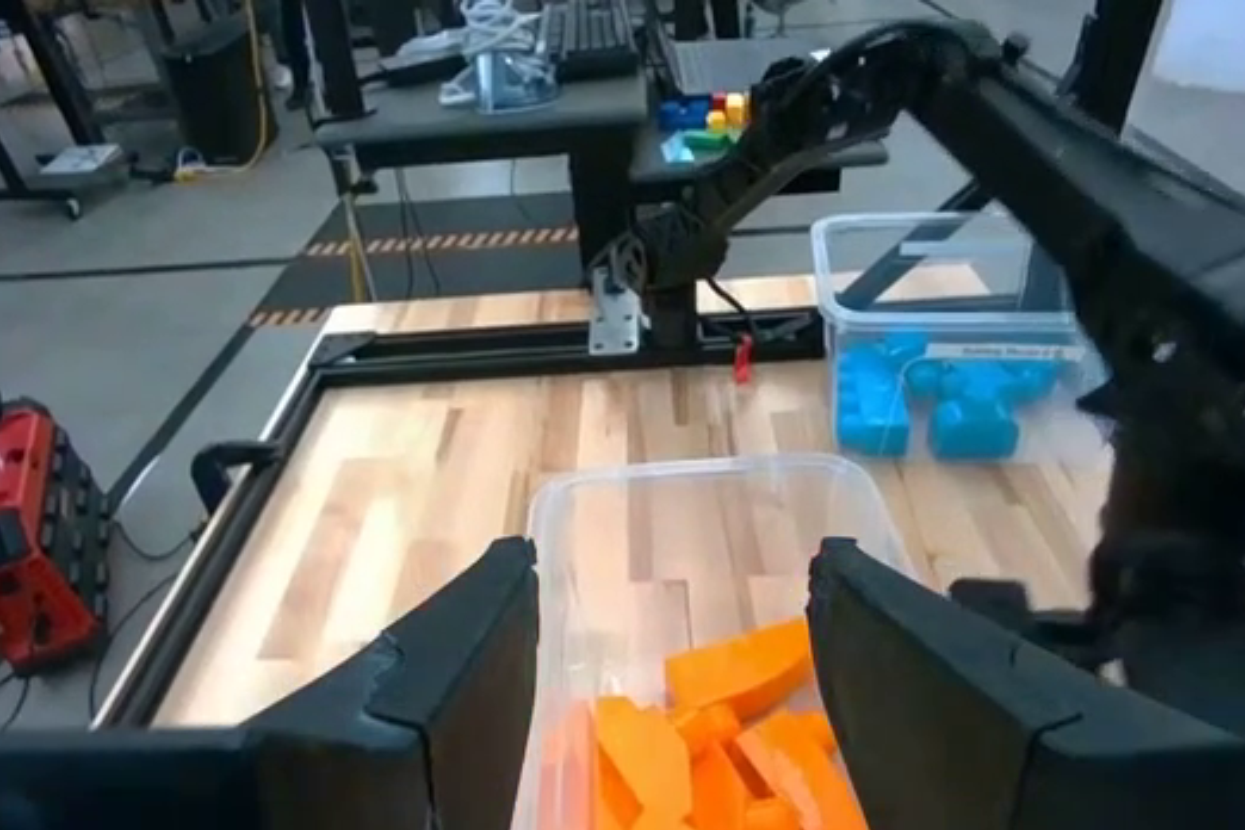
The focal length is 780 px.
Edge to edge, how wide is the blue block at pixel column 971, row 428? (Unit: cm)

Around 7.0 cm.

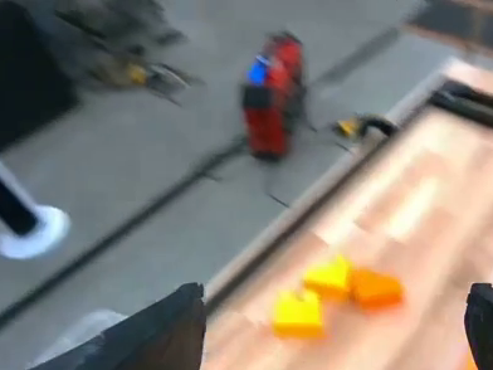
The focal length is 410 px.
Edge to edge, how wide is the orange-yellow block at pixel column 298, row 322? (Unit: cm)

Around 6.3 cm.

